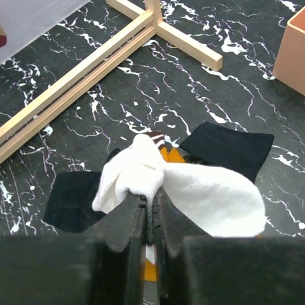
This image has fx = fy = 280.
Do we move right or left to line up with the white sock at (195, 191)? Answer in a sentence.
Compared with the jaws, the white sock at (195, 191) is off to the right.
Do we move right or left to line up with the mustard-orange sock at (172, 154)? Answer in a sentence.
Compared with the jaws, the mustard-orange sock at (172, 154) is off to the right.
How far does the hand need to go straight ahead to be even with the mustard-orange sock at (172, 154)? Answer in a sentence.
The approach-axis offset between the TCP and the mustard-orange sock at (172, 154) is 117 millimeters.
